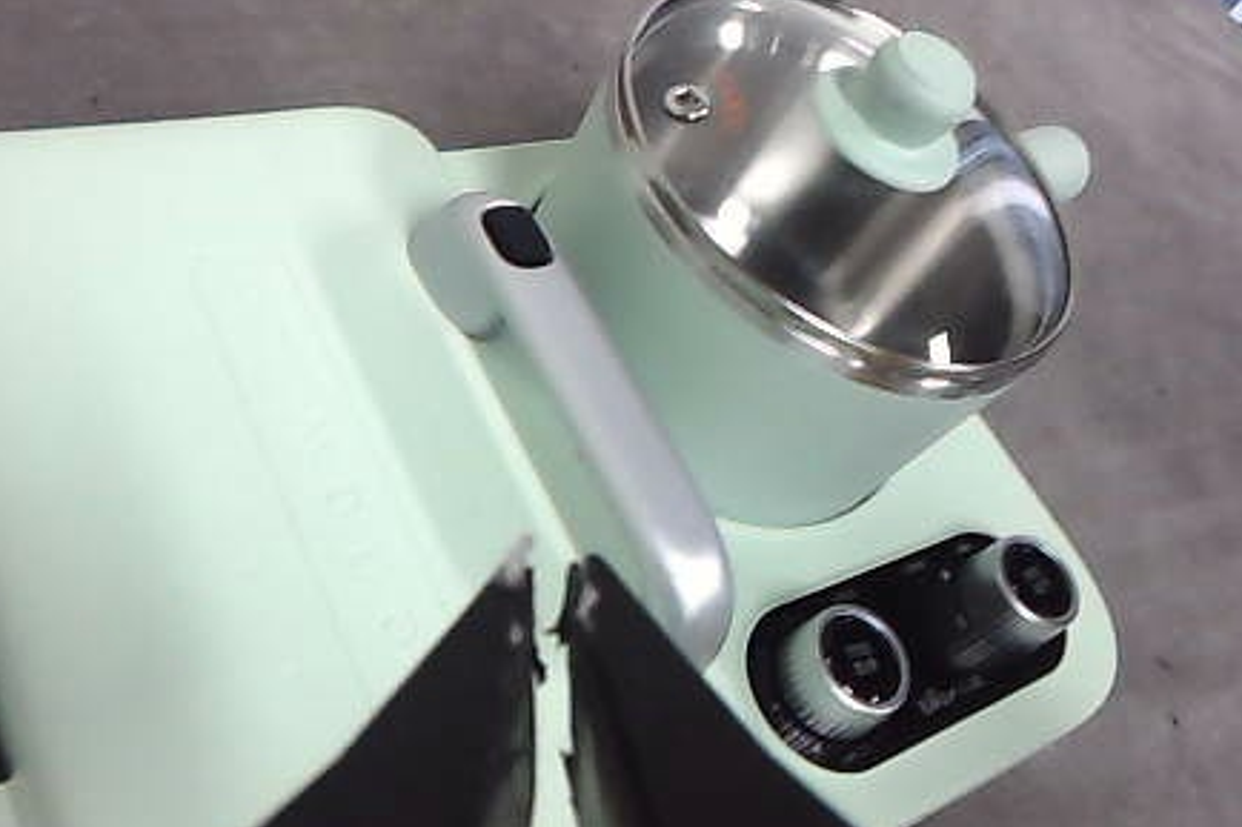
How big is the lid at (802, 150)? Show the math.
Physical size: about 15.4 cm
Edge pixels: (629, 45), (1065, 309)
Size in the image = sqrt((1065 - 629)^2 + (309 - 45)^2) = 510 px
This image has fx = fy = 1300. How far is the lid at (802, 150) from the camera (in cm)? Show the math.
Depth = focal length * physical size / size in the image = 1300 * 15.4 / 510 = 39.3 cm
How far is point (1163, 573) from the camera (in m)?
0.559
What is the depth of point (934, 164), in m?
0.375
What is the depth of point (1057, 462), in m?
0.578
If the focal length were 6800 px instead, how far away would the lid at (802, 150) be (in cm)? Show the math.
Depth = focal length * physical size / size in the image = 6800 * 15.4 / 510 = 205.3 cm
